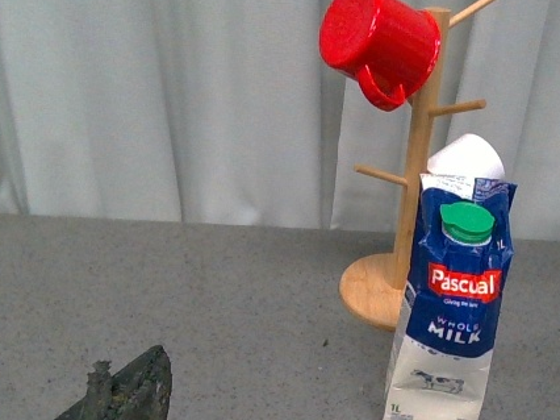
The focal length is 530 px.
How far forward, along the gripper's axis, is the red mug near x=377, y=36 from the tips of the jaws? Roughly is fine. About 33 cm.
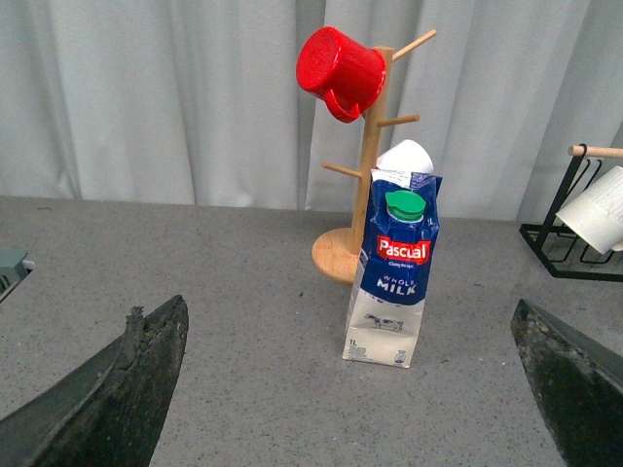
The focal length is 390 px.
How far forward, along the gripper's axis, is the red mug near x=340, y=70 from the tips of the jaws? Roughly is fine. About 33 cm.
